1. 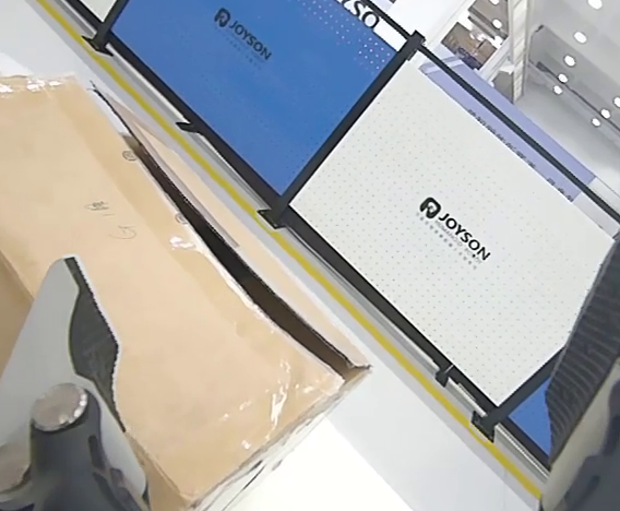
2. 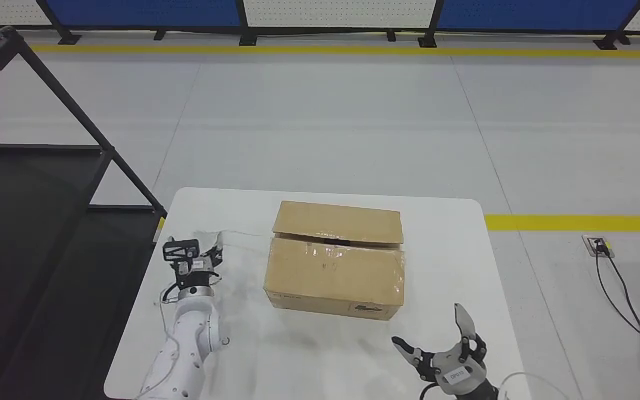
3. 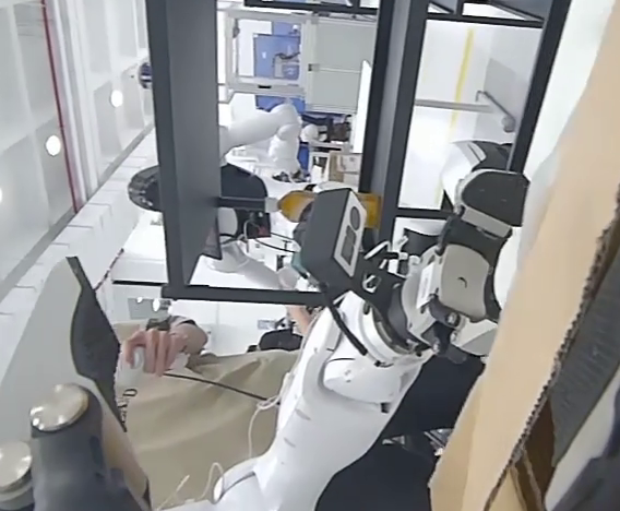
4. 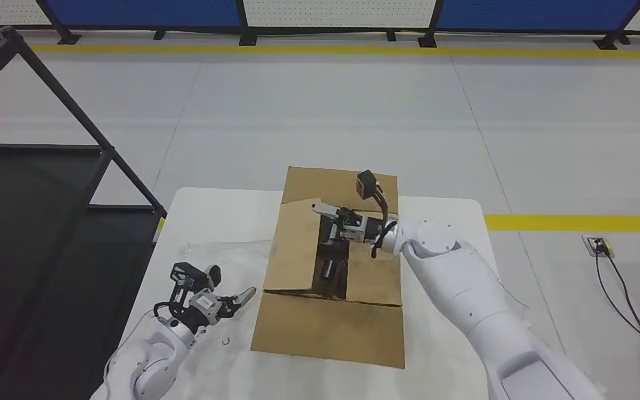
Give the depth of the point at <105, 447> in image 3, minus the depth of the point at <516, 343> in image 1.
-2.29 m.
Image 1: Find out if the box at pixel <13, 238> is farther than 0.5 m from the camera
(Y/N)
N.
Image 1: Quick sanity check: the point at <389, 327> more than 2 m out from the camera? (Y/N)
Y.
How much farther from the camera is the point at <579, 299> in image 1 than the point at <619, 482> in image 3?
2.18 m.
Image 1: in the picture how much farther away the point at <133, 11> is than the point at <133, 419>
2.67 m.
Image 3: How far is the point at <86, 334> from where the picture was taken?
0.11 m.
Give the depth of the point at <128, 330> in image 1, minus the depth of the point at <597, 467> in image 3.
0.22 m.
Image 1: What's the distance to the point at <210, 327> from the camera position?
0.31 m.
